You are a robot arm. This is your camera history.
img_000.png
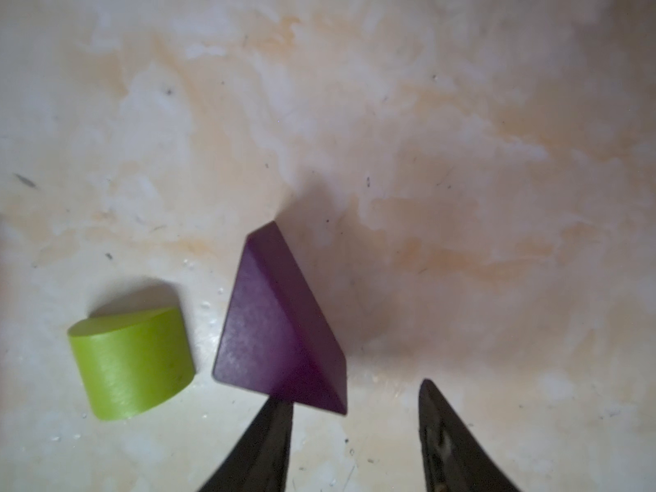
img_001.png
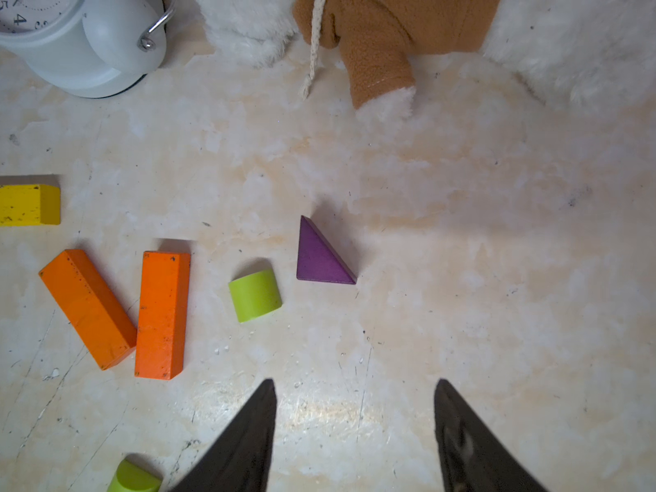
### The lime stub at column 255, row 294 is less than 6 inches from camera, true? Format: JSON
{"estimate": false}

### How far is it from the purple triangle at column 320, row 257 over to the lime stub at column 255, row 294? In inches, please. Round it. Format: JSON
{"estimate_in": 2}

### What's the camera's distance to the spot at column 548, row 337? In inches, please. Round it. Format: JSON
{"estimate_in": 8}

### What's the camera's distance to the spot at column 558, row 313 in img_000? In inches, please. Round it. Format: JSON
{"estimate_in": 4}

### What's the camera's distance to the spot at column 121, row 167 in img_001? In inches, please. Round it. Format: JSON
{"estimate_in": 10}

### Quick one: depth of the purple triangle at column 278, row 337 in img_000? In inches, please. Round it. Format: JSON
{"estimate_in": 3}

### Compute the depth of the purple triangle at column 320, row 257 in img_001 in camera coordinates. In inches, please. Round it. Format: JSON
{"estimate_in": 8}

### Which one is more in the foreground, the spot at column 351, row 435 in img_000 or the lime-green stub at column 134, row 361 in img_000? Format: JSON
{"estimate": "lime-green stub at column 134, row 361 in img_000"}

